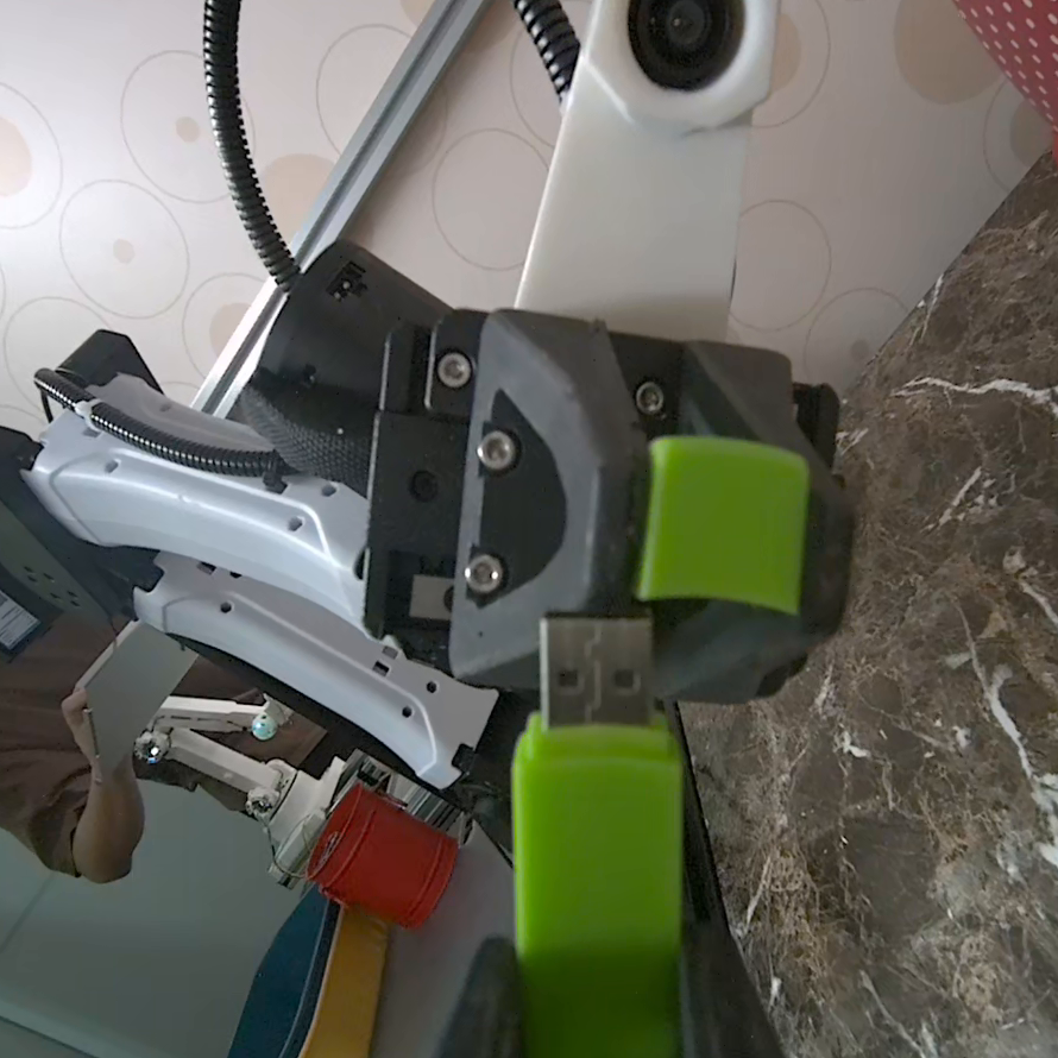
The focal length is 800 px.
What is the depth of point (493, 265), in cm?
68.9
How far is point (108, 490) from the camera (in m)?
0.33
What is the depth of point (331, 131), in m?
0.65
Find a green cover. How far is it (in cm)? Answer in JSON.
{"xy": [596, 775], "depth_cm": 8.6}
